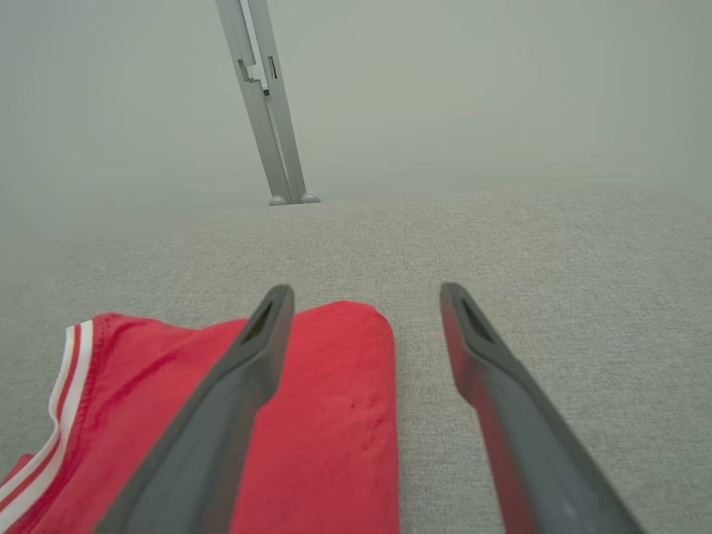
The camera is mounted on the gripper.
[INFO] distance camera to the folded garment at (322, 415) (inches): 7.4
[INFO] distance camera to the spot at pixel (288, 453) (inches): 6.9
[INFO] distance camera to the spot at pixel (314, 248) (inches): 14.5
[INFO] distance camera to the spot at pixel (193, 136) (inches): 28.2
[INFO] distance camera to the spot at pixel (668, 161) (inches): 26.7
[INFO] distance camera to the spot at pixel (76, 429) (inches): 7.7
